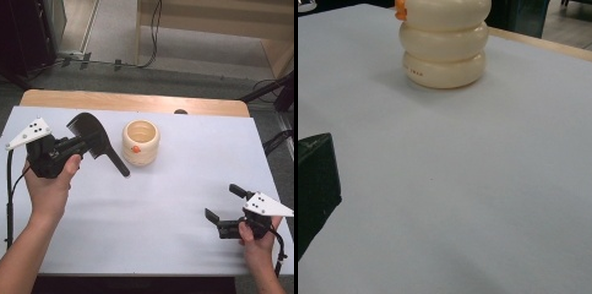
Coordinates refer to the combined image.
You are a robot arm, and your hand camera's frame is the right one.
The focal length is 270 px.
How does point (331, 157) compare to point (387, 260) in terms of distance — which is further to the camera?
point (387, 260)

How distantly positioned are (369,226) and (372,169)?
0.053 meters

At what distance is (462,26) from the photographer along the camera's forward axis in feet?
0.872

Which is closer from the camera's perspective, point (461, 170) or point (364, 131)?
point (461, 170)

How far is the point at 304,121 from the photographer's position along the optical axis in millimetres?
265

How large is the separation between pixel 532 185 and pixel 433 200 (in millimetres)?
74

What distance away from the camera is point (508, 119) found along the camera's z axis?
0.263 meters

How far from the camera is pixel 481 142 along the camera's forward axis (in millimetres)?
236

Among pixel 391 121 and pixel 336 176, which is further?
pixel 391 121

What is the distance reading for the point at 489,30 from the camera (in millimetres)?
538

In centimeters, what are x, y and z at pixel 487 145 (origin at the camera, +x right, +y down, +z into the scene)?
(3.7, -0.2, 23.3)

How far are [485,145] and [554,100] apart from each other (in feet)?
0.370

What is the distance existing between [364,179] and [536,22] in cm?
208.4

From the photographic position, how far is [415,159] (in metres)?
0.220

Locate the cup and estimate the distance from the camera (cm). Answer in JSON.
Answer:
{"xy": [445, 42], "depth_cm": 27.1}

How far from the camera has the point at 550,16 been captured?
313.8 cm

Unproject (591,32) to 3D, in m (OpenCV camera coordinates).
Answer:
(1.489, -1.166, 2.657)

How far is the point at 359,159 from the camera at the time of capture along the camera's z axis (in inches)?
8.72
